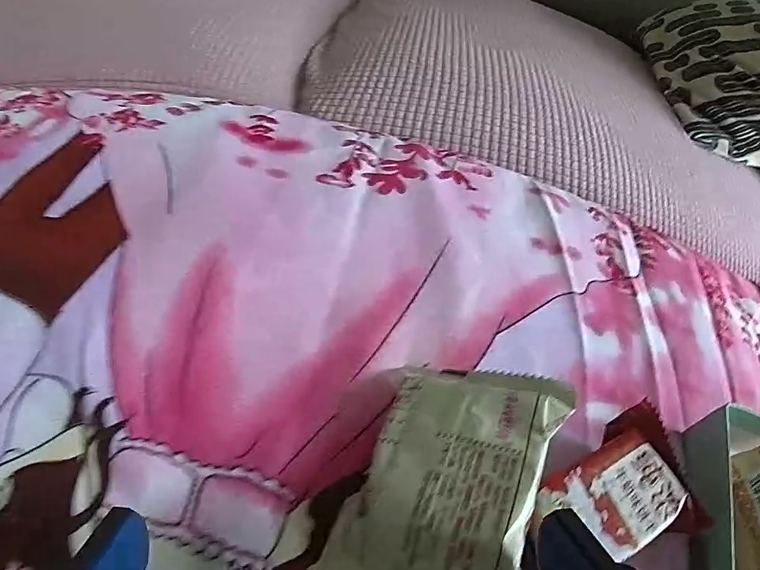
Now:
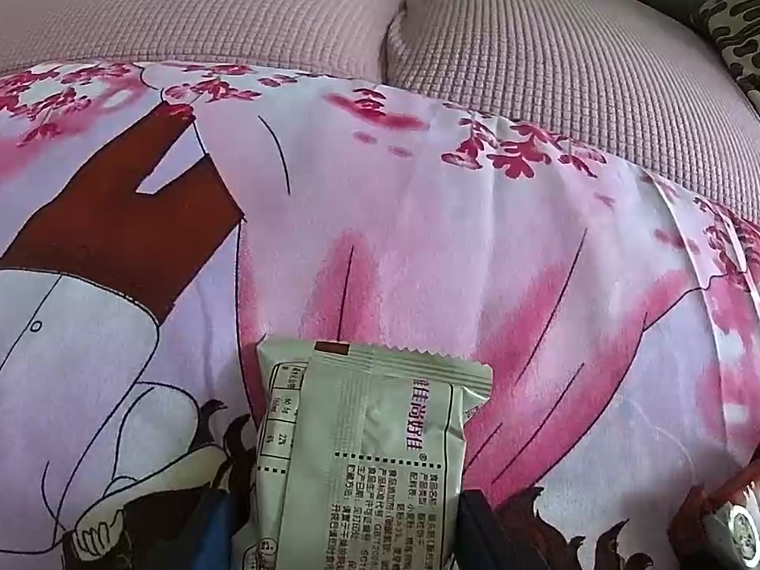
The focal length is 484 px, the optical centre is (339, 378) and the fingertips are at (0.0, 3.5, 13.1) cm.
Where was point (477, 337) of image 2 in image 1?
[320, 337]
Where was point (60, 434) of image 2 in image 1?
out of view
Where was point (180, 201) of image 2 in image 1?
[79, 222]
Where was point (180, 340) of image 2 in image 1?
[63, 338]
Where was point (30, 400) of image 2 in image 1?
out of view
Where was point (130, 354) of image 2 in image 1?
[25, 350]
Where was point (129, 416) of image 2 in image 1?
[20, 400]
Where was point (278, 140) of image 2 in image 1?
[169, 166]
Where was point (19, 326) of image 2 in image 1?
out of view
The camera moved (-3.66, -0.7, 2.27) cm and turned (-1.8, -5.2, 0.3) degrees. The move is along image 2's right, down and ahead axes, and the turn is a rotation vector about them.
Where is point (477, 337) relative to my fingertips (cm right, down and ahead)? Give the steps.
Match in image 1: (320, 337)
Lens distortion: small
Without the rotation = (320, 337) rotated by (1.8, 5.2, -0.3) degrees = (364, 322)
Disparity in x = 364 - 477 = -113 px
Pixels from centre = 364 - 339 = 25 px
Depth = (focal length · move right - pixels from centre · move ahead) / disparity = (484 · (-3.66) - 25 · 2.27) / (-113) = (-1771.44 - 56.75) / (-113) = -1828.19 / (-113) = 16.2 cm
Right of the camera ≈ 4.8 cm
Down from the camera ≈ -1.4 cm
Offset = (right, down, depth) - fingertips = (4.8, -1.4, 16.2) - (0.0, 3.5, 13.1) = (4.8, -4.9, 3.1) cm
Would the fingertips close on that exact spot? no
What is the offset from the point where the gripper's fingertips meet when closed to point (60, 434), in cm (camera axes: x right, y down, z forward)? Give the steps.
Match in image 1: out of view, so can't triangulate
Estimated depth ≈ 11.9 cm
Right of the camera ≈ -7.8 cm
Down from the camera ≈ 1.6 cm
Offset = (right, down, depth) - fingertips = (-7.8, 1.6, 11.9) - (0.0, 3.5, 13.1) = (-7.8, -1.9, -1.2) cm
Would the fingertips close on that exact spot? no
